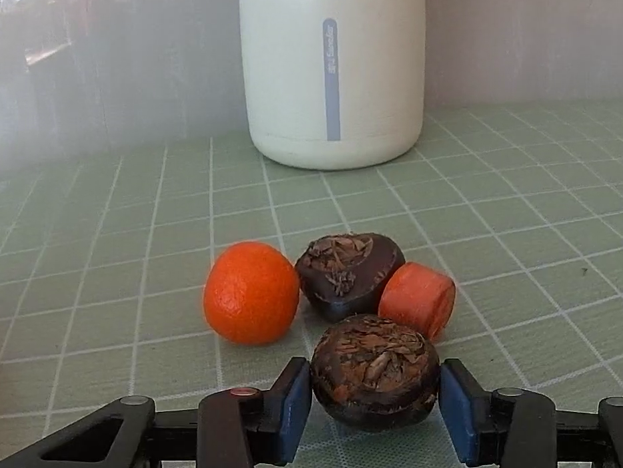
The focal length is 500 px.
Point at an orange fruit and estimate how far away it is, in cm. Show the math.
Pixel: (252, 288)
Edges: (239, 343), (265, 243)
Span in pixels = √((265 - 239)² + (343 - 243)²) = 103 px
True span ≈ 4.0 cm
Depth = focal length × true span / span in pixels = 500 × 4.0 / 103 = 19.4 cm
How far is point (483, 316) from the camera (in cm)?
21.0
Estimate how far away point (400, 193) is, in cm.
30.2
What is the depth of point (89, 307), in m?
0.21
